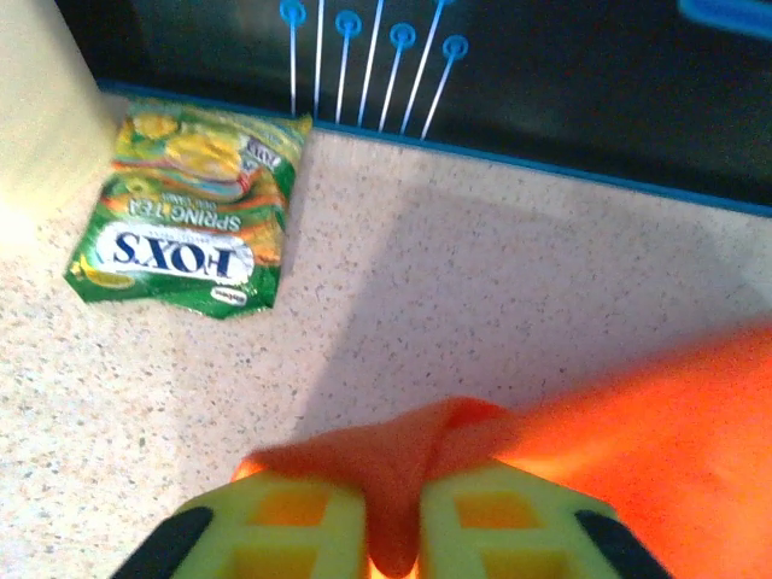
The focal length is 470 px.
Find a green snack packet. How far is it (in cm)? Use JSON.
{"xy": [181, 229], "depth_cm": 30.7}
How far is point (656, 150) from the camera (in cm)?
38.9
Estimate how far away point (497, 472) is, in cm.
7.3
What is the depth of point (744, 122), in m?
0.353
